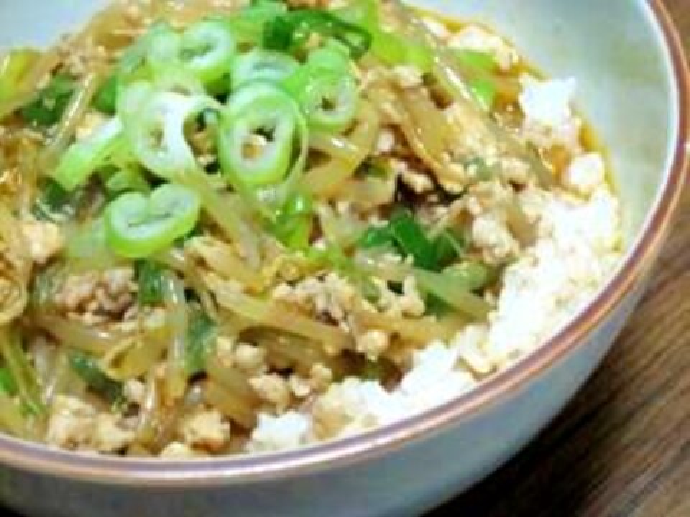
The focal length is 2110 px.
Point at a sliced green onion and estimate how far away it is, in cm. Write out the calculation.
Pixel: (258, 135)
Edges: (249, 188), (266, 82)
Size in the image = sqrt((266 - 249)**2 + (188 - 82)**2) = 107 px
Physical size ~ 1.6 cm
Distance from the camera = focal length * physical size / size in the image = 2110 * 1.6 / 107 = 31.6 cm
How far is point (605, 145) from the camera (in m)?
0.341
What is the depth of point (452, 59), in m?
0.340
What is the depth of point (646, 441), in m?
0.324
